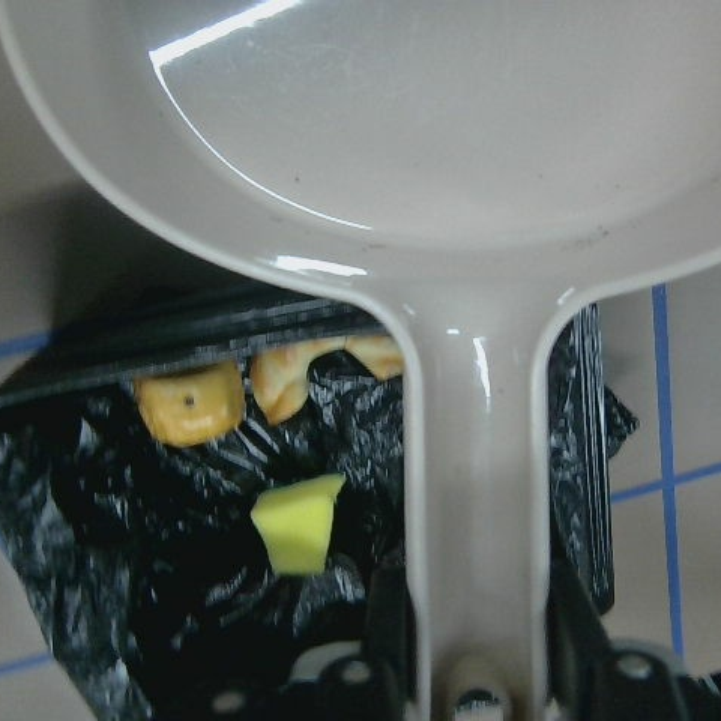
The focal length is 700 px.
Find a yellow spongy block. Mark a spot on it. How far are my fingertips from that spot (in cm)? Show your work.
Where the fingertips would meet: pixel (477, 614), depth ~ 16.0 cm
Yellow spongy block: pixel (293, 514), depth ~ 44.7 cm
Forward = object depth - fingertip depth = 44.7 - 16.0 = 28.7 cm
Right of the fingertips ~ -9.6 cm
Down from the fingertips ~ 3.9 cm
Distance = sqrt(forward**2 + right**2 + down**2) = sqrt(28.7**2 + (-9.6)**2 + 3.9**2) = 30.5 cm
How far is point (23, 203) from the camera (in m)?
0.389
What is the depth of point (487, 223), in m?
0.202
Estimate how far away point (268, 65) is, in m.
0.197
